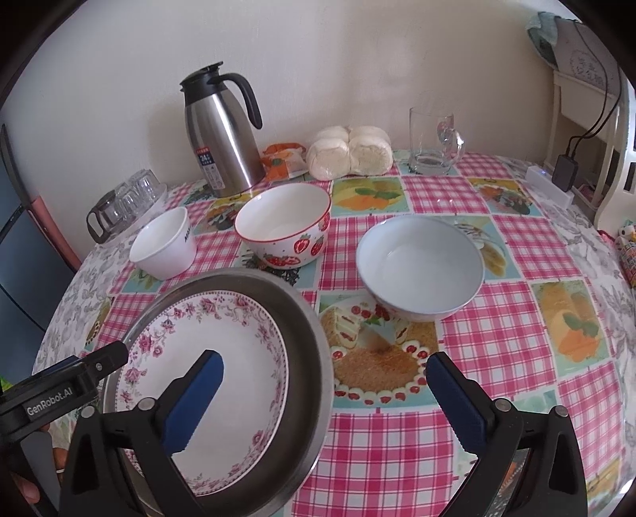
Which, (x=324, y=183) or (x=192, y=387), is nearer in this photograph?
(x=192, y=387)

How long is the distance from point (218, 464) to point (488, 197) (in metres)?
0.474

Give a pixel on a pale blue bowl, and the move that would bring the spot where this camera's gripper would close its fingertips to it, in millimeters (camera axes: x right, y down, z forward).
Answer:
[419, 267], offset (93, -49, 93)

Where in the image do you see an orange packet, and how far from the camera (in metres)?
(282, 159), 0.415 metres

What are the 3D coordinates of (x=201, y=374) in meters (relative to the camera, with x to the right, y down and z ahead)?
(-0.049, 0.038, 0.085)

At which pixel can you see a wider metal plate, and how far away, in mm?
[312,358], 150 mm

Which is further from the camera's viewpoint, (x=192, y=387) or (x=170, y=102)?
(x=170, y=102)

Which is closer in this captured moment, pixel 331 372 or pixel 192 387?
pixel 192 387

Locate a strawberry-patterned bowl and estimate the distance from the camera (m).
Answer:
[284, 227], 0.326 m

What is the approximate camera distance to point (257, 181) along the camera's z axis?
46.3 cm

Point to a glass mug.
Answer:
[433,139]

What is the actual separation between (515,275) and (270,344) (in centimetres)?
27.3

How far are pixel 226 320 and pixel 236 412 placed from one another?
85 millimetres

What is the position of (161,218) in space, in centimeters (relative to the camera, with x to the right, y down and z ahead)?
(-27.0, -10.5, 33.6)

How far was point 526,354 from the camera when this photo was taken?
16.5 cm

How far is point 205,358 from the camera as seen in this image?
3.67 inches

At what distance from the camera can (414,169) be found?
0.397 meters

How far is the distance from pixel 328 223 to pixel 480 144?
0.507 metres

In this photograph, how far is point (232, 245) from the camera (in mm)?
338

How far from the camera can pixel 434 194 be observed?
1.094 feet

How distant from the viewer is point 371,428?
164 mm

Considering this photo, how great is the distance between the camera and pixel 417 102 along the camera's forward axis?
406 millimetres

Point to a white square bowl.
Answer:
(165, 243)
